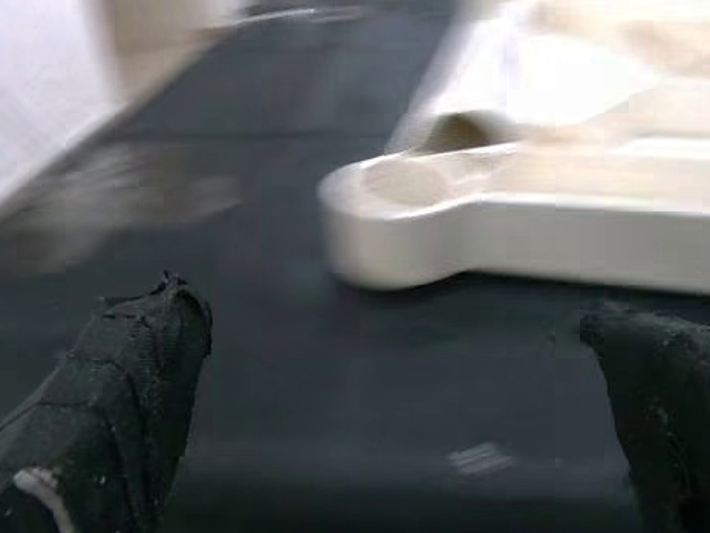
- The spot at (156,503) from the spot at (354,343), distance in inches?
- Around 5.3 inches, point to point.
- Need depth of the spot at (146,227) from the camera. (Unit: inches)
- Looks like 11.5 inches.
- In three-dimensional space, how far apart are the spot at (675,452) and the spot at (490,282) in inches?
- It's about 6.2 inches.
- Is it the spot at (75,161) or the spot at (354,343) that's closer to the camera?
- The spot at (354,343) is nearer.
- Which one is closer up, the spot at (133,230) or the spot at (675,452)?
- That would be the spot at (675,452).
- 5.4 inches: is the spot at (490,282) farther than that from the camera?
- Yes
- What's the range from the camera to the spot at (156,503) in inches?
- That's 3.1 inches.
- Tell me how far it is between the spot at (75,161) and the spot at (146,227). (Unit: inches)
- Just about 4.2 inches.
